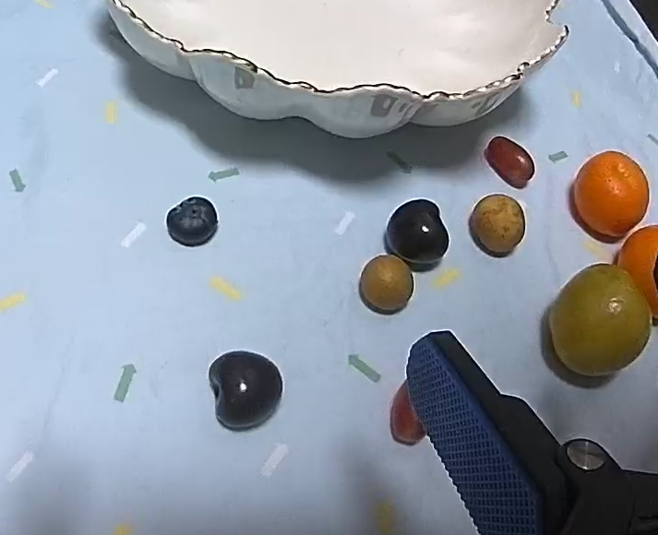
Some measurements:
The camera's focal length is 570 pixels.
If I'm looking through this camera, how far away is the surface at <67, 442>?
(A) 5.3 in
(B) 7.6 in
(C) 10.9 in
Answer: B
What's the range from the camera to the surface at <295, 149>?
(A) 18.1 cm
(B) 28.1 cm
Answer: B
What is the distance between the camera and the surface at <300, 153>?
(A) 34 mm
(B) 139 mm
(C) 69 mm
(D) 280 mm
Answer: D
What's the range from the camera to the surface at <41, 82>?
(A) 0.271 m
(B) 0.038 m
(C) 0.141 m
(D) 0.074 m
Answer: A
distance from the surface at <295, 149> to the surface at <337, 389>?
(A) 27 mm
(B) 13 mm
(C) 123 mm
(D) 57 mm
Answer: C
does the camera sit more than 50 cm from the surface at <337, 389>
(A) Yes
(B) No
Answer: B
